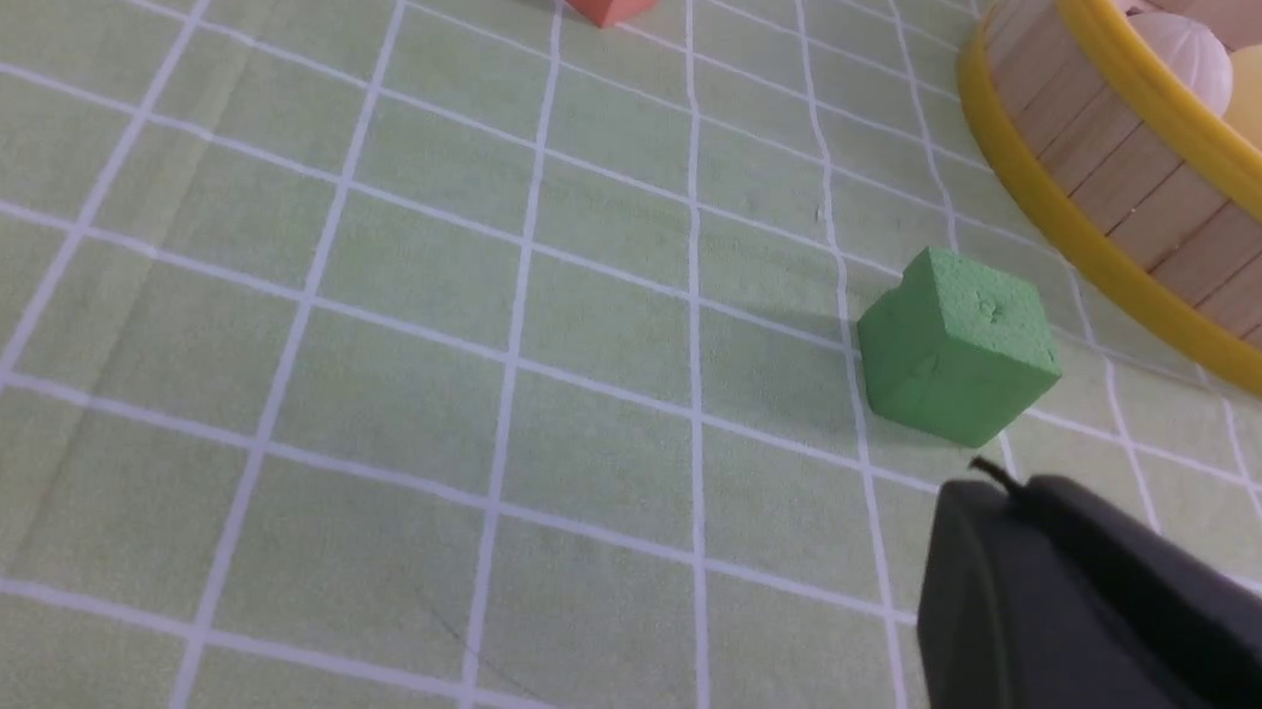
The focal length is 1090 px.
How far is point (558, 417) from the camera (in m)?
0.24
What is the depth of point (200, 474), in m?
0.20
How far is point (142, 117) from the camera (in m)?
0.25
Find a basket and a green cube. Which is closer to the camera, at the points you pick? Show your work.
Basket: pixel (1119, 167), depth: about 36.4 cm
Green cube: pixel (957, 346), depth: about 26.9 cm
Compare the depths: 26.9 < 36.4
Closer to the camera: green cube
